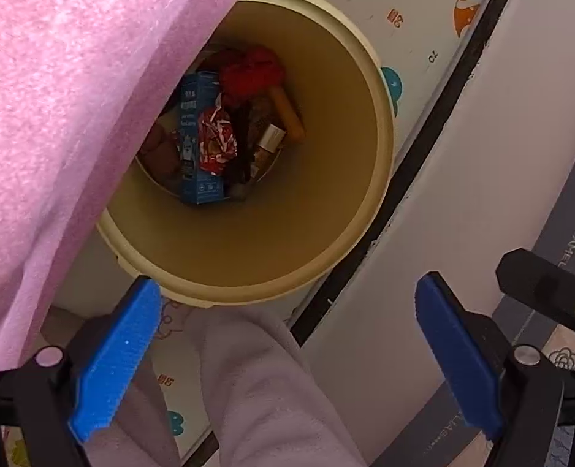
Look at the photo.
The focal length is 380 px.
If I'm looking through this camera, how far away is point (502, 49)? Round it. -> 22 inches or so.
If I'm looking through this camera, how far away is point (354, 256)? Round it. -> 27 inches or so.
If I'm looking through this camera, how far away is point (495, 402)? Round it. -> 3 inches or so.
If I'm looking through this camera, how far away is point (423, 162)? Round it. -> 25 inches or so.
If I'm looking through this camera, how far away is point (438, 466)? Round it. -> 14 inches or so.
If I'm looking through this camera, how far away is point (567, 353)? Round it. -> 11 inches or so.
